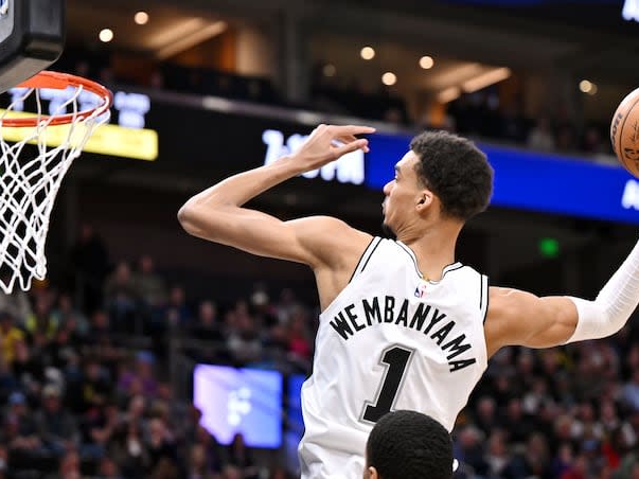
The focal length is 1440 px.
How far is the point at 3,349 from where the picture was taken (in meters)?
13.1

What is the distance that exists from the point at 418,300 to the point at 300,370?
11.2 metres

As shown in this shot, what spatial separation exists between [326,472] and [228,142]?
1357 centimetres

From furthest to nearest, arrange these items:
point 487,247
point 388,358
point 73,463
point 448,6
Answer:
point 487,247, point 448,6, point 73,463, point 388,358

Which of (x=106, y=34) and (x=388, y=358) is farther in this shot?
(x=106, y=34)

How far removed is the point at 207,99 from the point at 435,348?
13682 mm

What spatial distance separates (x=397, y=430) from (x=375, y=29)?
19766 millimetres

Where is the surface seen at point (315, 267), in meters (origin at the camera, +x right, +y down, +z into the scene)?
(-0.01, 0.07, 3.77)

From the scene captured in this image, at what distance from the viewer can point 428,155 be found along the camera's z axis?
12.4ft

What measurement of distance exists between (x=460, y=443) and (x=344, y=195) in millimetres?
4139

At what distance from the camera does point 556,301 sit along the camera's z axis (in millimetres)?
3981

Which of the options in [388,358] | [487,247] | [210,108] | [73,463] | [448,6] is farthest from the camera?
[487,247]

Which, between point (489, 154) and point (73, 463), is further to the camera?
point (489, 154)

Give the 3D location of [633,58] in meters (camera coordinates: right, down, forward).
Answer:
(5.08, -2.93, 23.51)

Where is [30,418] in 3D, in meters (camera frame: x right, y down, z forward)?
(-2.46, 1.52, 12.17)

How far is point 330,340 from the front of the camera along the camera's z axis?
3725 mm

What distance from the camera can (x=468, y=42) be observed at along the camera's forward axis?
23108 millimetres

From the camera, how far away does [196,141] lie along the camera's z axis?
663 inches

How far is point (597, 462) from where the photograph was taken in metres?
15.6

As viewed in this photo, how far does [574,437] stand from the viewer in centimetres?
1626

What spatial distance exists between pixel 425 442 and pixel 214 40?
19372 mm

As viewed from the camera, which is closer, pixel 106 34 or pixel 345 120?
pixel 345 120

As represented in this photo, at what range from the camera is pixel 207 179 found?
1967 cm
